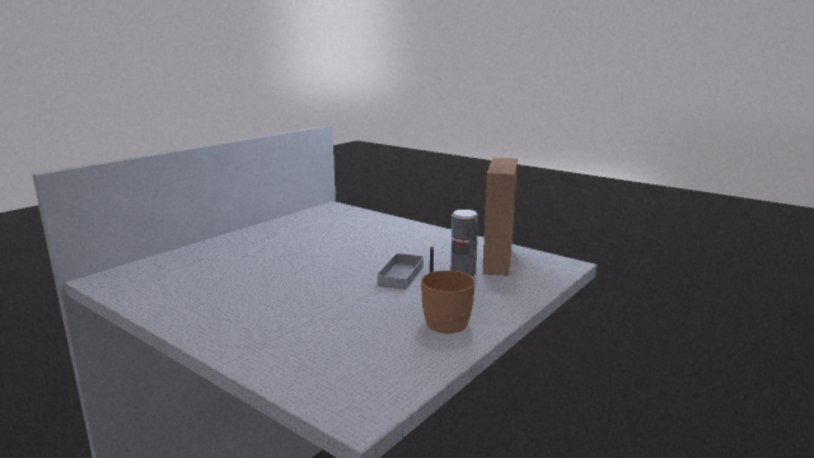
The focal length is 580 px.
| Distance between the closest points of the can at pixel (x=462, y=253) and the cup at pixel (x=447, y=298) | 14.8 cm |
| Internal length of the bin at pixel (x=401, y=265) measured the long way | 12.6 cm |
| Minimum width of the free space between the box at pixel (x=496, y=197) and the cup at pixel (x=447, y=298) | 18.9 cm |
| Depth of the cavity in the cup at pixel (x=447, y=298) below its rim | 7.7 cm |
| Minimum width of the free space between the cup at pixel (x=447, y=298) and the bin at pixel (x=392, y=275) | 11.6 cm |
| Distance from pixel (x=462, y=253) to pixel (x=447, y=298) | 23.8 cm |
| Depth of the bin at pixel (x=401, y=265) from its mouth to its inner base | 2.2 cm |
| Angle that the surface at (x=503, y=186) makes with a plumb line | 0 deg |
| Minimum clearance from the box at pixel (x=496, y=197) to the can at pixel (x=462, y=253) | 1.3 cm |
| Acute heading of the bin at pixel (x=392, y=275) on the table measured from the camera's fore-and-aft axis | 17 deg |
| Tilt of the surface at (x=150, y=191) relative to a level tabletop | 90 deg |
